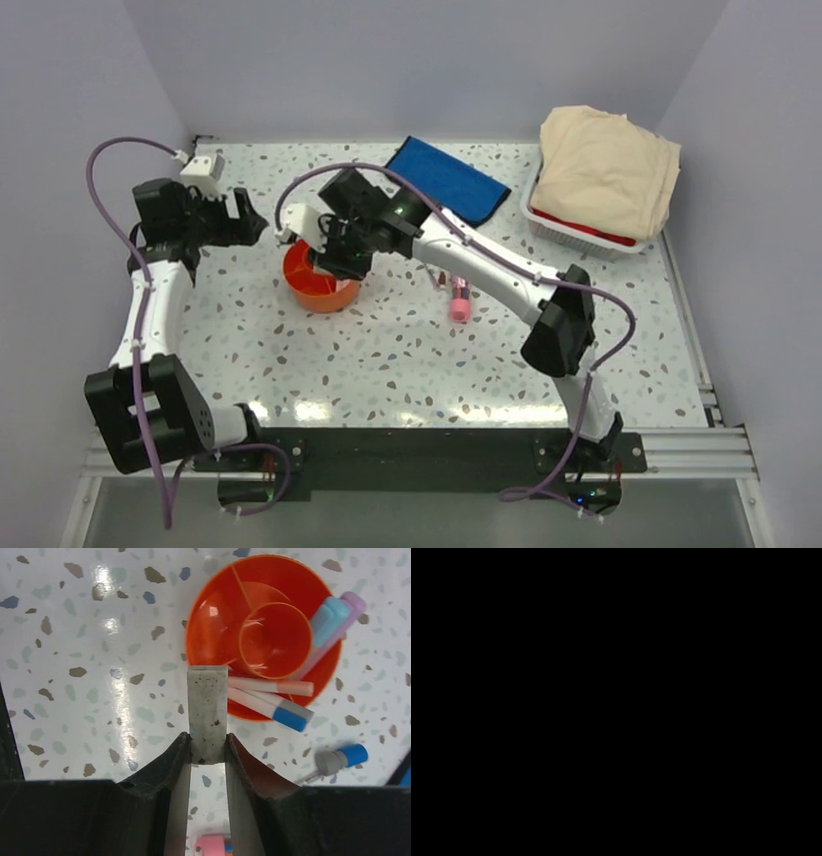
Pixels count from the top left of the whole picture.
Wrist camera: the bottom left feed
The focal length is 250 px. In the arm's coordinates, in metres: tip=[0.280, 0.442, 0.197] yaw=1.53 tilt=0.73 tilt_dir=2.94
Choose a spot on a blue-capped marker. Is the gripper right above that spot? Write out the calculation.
Blue-capped marker: at (283, 715)
Where the gripper would land: (208, 736)
Gap right in the picture ≈ 0.079 m
Gap up in the picture ≈ -0.004 m
Picture right, in the arm's axes = (cos(yaw), sin(yaw)) = (cos(1.53), sin(1.53)) = (0.041, 0.999)
Picture up, in the arm's axes = (-sin(yaw), cos(yaw)) = (-0.999, 0.041)
Move = gap right × picture right + gap up × picture up = 0.079 × (0.041, 0.999) + (-0.004) × (-0.999, 0.041) = (0.007, 0.079) m
Target = tip + move = (0.280, 0.442) + (0.007, 0.079) = (0.287, 0.521) m
Length of the move = √(0.007² + 0.079²) = 0.079 m
Lined up (within 0.02 m)? 0.079 ≥ 0.02, so no
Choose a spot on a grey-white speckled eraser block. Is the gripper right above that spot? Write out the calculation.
Grey-white speckled eraser block: at (206, 702)
Where the gripper would land: (208, 736)
Gap right in the picture ≈ -0.003 m
Gap up in the picture ≈ 0.023 m
Picture right, in the arm's axes = (cos(yaw), sin(yaw)) = (cos(1.53), sin(1.53)) = (0.041, 0.999)
Picture up, in the arm's axes = (-sin(yaw), cos(yaw)) = (-0.999, 0.041)
Move = gap right × picture right + gap up × picture up = -0.003 × (0.041, 0.999) + 0.023 × (-0.999, 0.041) = (-0.023, -0.002) m
Target = tip + move = (0.280, 0.442) + (-0.023, -0.002) = (0.257, 0.440) m
Length of the move = √((-0.023)² + (-0.002)²) = 0.023 m
Lined up (within 0.02 m)? 0.023 ≥ 0.02, so no
